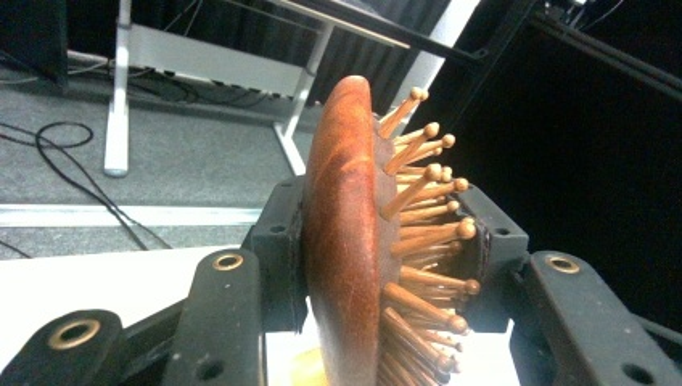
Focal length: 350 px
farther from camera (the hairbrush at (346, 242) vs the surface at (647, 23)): The surface at (647, 23)
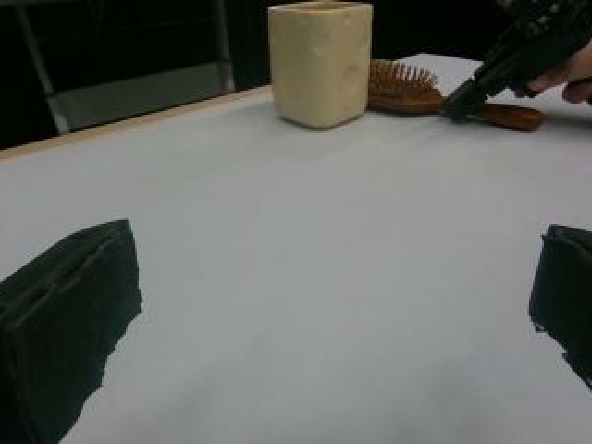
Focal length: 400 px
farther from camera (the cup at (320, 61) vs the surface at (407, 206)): The cup at (320, 61)
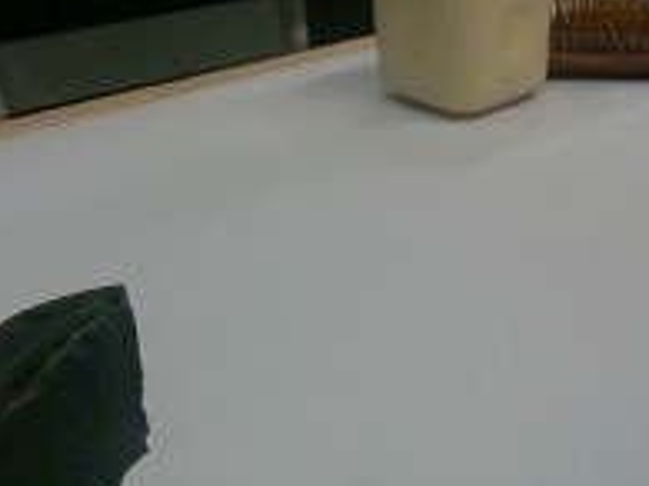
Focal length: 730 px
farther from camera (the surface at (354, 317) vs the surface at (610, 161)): The surface at (610, 161)
